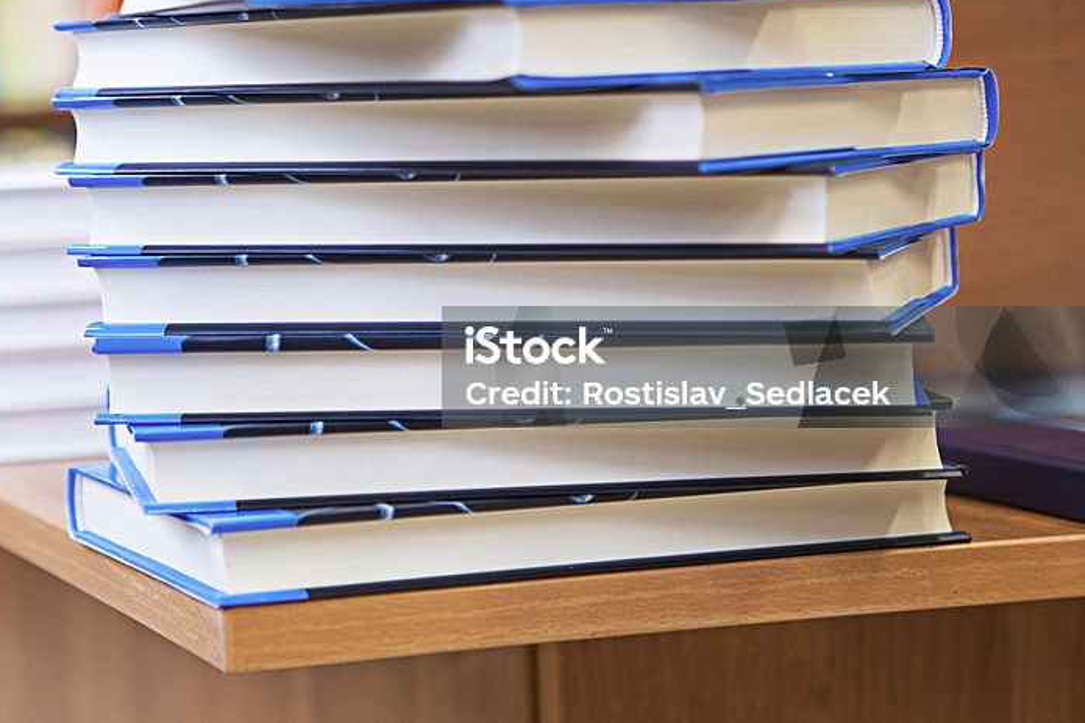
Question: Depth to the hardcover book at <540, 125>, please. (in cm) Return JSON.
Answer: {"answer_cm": 90.3}

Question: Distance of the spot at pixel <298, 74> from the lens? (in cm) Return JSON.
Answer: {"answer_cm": 93.3}

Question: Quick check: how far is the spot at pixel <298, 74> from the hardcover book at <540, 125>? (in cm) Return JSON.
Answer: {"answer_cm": 7.9}

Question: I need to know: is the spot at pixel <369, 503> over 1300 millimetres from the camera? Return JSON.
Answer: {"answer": false}

